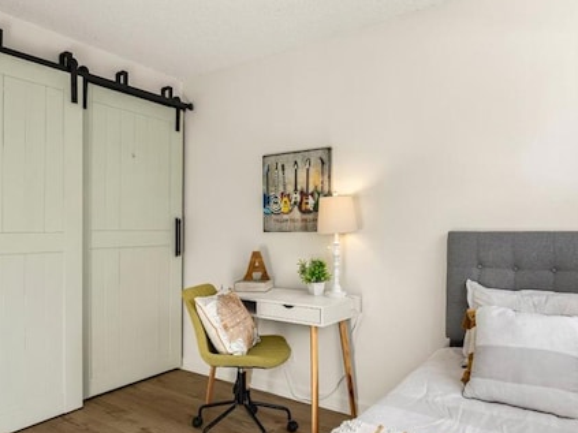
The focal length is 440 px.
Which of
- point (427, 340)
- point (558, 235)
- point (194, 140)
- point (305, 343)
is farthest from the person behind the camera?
point (194, 140)

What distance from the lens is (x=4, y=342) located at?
2.55m

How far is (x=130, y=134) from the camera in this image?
337 cm

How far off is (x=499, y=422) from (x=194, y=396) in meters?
2.26

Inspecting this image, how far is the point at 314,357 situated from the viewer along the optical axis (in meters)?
2.40

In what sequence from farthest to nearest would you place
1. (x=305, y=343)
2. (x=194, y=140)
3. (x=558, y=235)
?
1. (x=194, y=140)
2. (x=305, y=343)
3. (x=558, y=235)

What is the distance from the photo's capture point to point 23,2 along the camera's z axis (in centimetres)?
261

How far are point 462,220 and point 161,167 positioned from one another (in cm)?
236

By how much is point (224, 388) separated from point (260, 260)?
1.05 m

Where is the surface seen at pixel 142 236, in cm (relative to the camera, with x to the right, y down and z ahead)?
(-115, 17, 344)

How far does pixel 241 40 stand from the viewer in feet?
10.1

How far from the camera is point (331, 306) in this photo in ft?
8.15

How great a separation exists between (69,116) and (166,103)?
2.84 feet

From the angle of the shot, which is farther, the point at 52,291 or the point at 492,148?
the point at 52,291

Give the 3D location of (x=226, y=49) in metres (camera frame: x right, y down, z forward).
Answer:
(-0.45, -1.20, 3.23)

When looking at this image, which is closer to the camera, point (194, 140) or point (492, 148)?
point (492, 148)

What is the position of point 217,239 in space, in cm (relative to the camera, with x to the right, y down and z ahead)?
(-57, 19, 353)

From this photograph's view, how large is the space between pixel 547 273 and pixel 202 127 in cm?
273

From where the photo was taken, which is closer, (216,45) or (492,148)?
(492,148)

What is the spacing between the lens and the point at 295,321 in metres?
2.51

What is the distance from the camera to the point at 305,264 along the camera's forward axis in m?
2.90

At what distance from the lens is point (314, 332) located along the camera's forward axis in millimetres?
2397

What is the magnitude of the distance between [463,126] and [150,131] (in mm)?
2346
